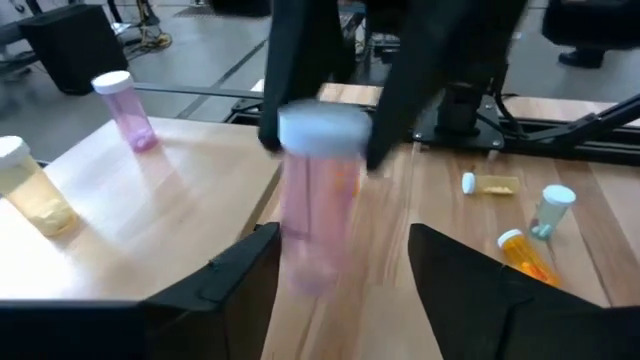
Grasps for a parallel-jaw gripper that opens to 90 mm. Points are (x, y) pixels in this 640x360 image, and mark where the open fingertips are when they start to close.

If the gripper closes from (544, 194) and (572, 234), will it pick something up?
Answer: Yes

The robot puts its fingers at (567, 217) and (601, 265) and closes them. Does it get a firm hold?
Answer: No

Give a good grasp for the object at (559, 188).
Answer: [[518, 199], [579, 231]]

